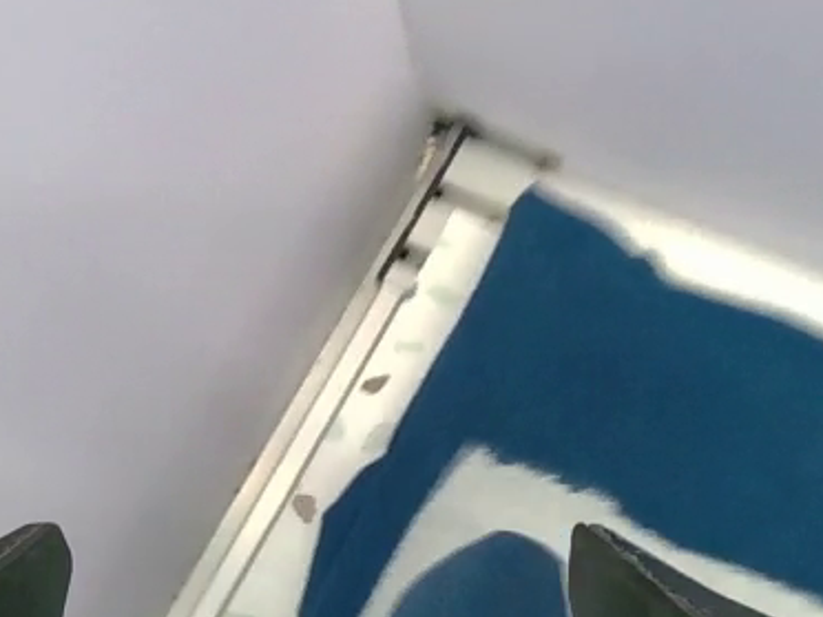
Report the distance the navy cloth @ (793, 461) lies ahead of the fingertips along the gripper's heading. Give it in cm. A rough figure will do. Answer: 9
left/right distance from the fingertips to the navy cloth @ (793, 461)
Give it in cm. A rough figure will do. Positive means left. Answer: -15
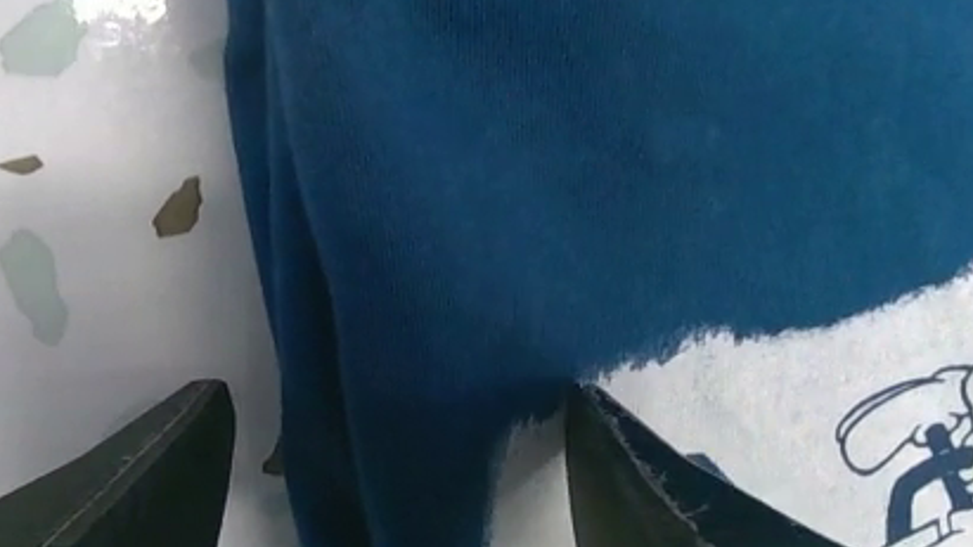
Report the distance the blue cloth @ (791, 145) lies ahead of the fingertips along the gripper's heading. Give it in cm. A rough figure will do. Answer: 3
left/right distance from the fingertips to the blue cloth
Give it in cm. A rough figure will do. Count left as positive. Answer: -6
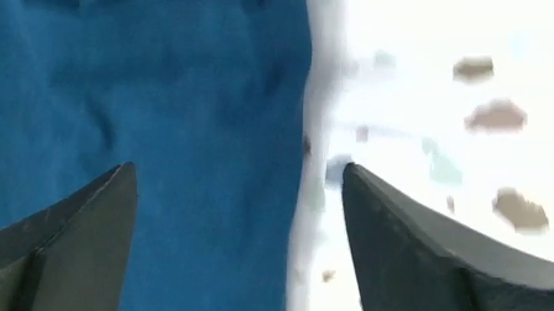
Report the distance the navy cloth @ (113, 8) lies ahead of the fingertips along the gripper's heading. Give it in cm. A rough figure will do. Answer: 9
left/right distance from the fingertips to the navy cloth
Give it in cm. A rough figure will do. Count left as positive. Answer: +6
